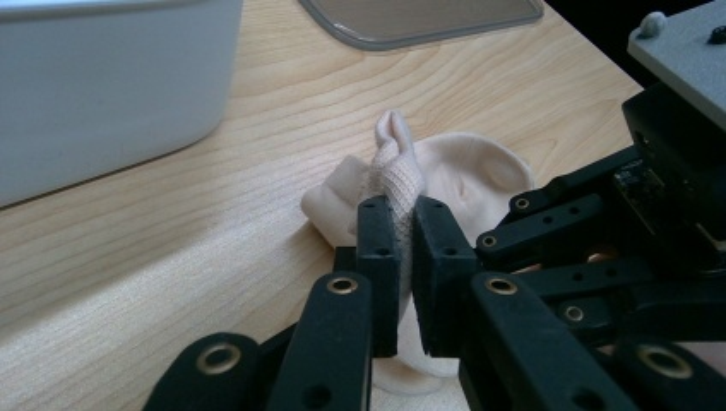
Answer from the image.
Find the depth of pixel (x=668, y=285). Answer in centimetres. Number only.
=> 11.0
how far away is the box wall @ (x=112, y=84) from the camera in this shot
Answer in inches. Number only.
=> 4.4
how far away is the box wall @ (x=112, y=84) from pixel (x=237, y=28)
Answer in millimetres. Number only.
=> 48
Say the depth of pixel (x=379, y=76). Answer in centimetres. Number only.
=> 24.9
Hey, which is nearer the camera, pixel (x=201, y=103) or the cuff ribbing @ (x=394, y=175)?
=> cuff ribbing @ (x=394, y=175)
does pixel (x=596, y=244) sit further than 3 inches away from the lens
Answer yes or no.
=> Yes.
